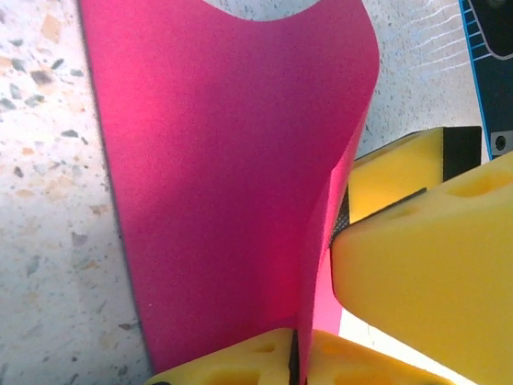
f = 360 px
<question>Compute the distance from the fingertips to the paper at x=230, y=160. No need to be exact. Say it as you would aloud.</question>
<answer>Two inches.</answer>
